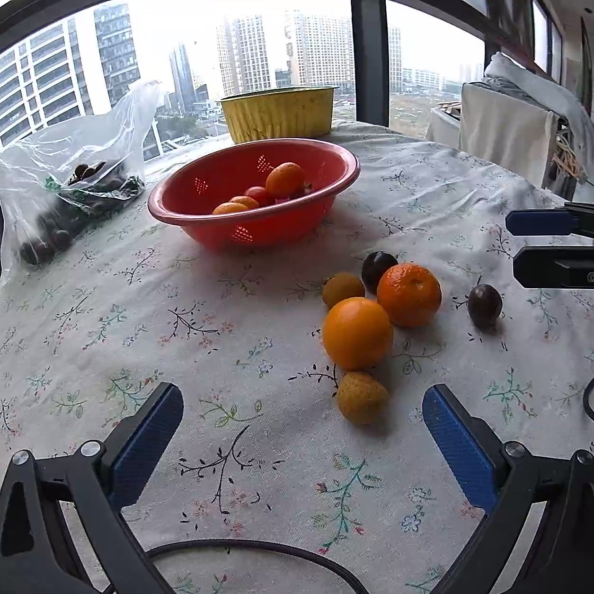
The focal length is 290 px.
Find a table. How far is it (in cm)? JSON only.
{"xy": [75, 332], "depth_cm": 19.7}
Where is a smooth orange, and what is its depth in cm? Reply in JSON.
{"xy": [357, 332], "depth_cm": 14.1}
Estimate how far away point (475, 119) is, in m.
0.69
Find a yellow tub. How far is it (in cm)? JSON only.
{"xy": [278, 116], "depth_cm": 42.3}
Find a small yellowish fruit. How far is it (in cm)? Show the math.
Pixel: (362, 396)
Edge pixels: (343, 416), (375, 379)
Span in the image = √((375 - 343)² + (416 - 379)²) = 49 px
Physical span ≈ 2.3 cm
Distance from the camera = focal length × physical span / span in the image = 290 × 2.3 / 49 = 13.6 cm
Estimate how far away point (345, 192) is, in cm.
31.1
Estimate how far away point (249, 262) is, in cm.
23.8
